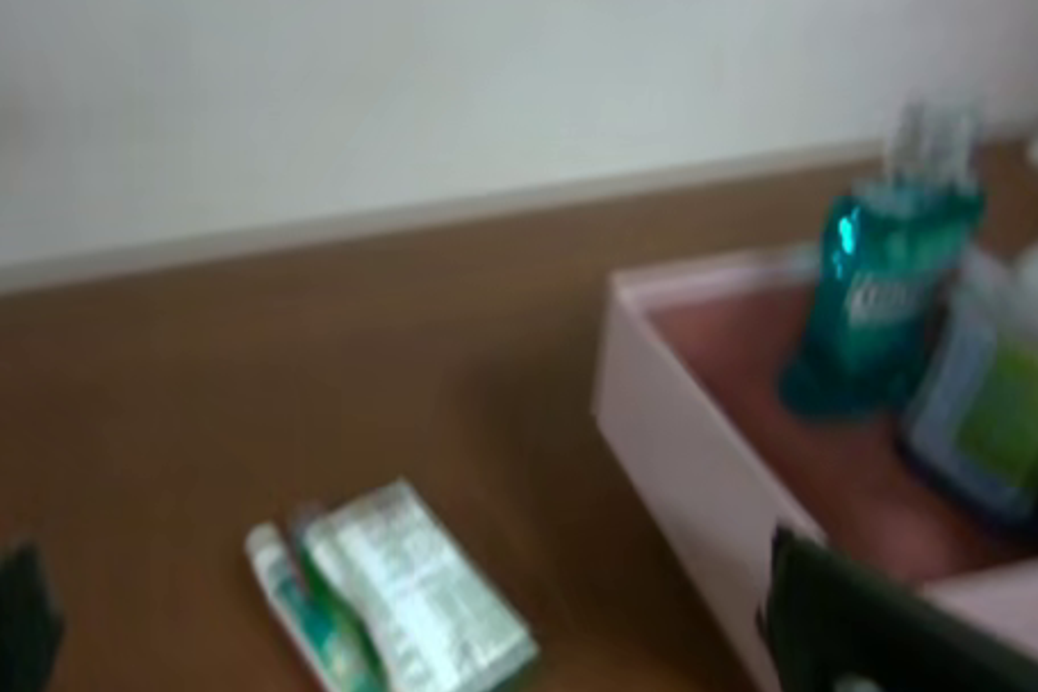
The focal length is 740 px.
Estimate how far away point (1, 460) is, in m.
0.424
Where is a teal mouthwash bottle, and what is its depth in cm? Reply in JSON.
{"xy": [902, 221], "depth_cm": 33.6}
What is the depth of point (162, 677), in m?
0.309
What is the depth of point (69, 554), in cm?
36.5
